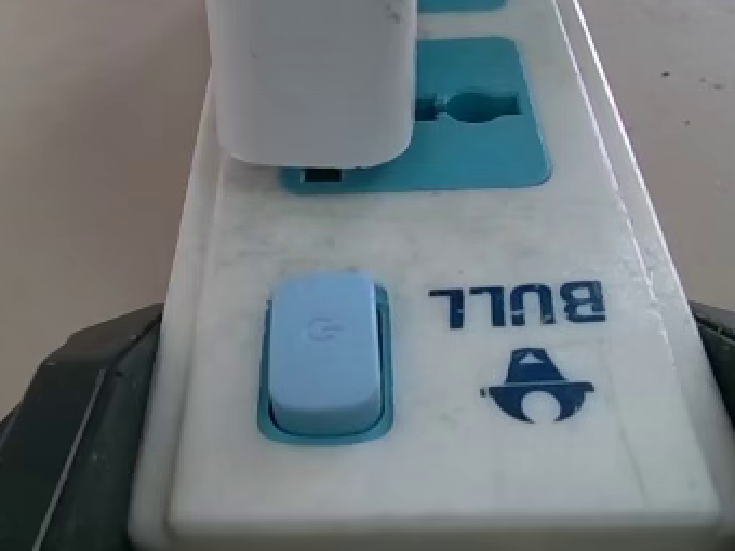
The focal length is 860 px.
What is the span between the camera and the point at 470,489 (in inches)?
3.10

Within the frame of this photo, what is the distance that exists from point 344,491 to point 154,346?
0.091 feet

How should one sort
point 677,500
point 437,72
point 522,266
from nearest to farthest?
point 677,500
point 522,266
point 437,72

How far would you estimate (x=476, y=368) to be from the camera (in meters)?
0.09

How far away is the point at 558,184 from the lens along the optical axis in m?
0.11

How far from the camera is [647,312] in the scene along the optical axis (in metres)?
0.09

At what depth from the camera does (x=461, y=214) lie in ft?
0.34

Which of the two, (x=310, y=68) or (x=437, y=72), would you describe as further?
(x=437, y=72)

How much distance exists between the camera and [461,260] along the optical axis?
0.321 ft

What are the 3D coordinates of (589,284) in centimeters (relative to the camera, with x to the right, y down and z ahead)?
(2.4, 0.1, 9.5)

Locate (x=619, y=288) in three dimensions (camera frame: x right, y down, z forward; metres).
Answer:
(0.027, 0.001, 0.094)

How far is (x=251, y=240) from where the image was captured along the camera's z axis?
0.332ft

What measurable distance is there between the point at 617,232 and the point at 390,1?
37 mm

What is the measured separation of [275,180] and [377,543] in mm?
49

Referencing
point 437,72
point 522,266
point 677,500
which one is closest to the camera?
point 677,500

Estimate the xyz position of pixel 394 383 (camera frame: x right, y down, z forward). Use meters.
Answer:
(0.003, 0.011, 0.087)

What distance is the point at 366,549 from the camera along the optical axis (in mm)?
79

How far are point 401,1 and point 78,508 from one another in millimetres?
60

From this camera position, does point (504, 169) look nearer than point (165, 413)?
No

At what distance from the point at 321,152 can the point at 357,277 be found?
0.060 feet

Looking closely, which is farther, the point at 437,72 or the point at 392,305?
the point at 437,72

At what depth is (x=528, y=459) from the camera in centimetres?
8.0
